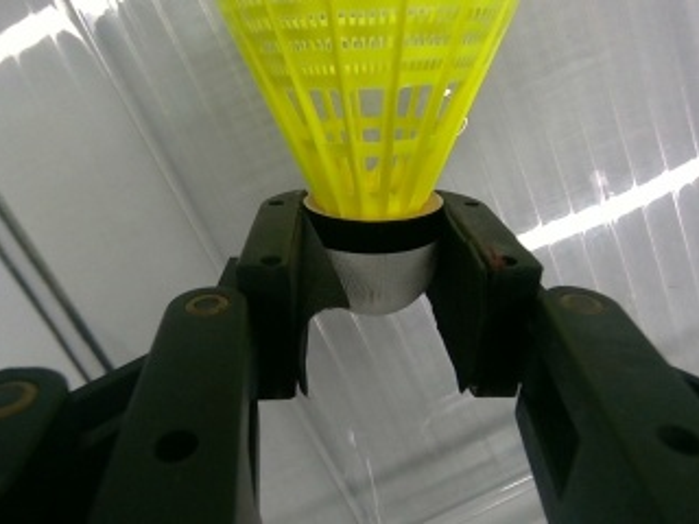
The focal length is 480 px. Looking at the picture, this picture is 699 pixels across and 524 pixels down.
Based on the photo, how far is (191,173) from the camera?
129 mm

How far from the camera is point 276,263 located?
0.080m

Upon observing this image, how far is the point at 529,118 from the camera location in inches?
5.35

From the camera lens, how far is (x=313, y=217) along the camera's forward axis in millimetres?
94

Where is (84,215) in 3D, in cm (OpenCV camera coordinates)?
(-7.3, -1.3, 12.8)

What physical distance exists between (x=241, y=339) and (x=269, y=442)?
3.78 inches

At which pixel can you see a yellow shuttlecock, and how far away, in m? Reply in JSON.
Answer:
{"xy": [370, 99], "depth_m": 0.081}

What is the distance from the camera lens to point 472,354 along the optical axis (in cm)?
8.4

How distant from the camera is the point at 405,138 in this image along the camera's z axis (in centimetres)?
8.6

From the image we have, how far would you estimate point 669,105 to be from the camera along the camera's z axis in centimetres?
14.0

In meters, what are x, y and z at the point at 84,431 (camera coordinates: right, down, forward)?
(-0.036, 0.023, 0.063)

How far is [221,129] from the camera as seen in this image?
0.127 metres

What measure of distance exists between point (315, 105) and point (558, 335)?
0.055m

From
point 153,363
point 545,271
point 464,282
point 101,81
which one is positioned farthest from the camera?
point 545,271

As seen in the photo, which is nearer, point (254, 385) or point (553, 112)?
point (254, 385)

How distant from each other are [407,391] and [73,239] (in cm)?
10.9

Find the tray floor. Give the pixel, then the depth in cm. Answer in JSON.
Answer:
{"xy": [625, 164], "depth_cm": 14.3}

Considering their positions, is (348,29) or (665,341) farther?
(665,341)

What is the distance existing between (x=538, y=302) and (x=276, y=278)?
0.142 ft
